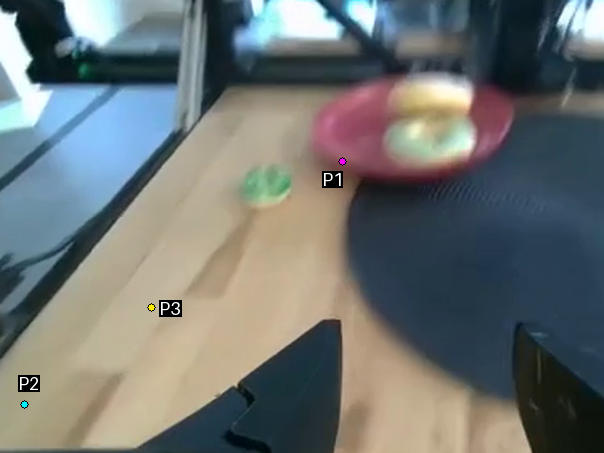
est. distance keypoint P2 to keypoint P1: 30 cm
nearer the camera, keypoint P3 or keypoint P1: keypoint P3
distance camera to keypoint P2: 35 cm
